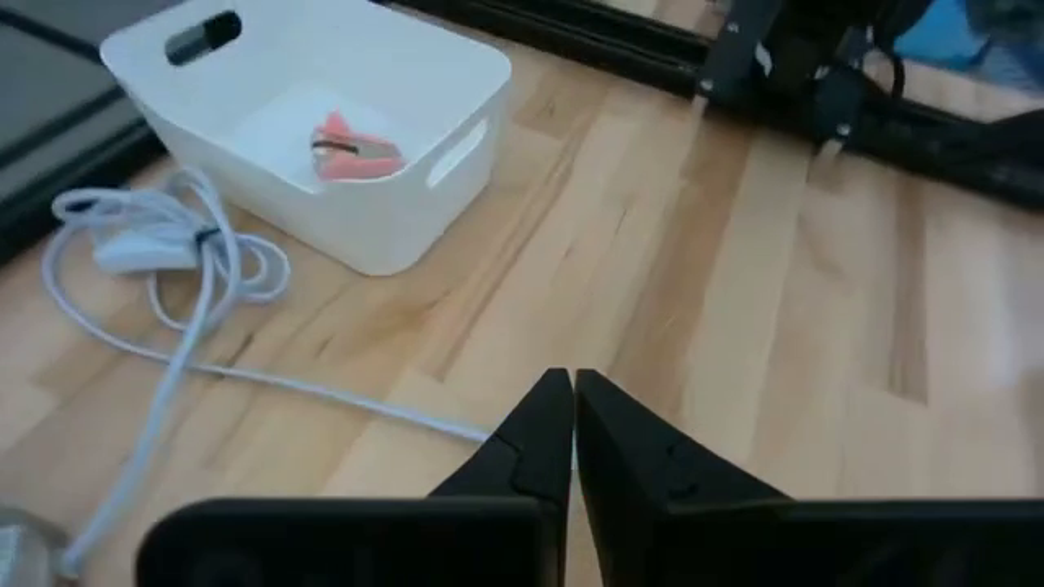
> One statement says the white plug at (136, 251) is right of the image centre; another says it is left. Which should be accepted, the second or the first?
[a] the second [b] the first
a
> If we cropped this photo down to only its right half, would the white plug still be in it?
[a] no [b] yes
a
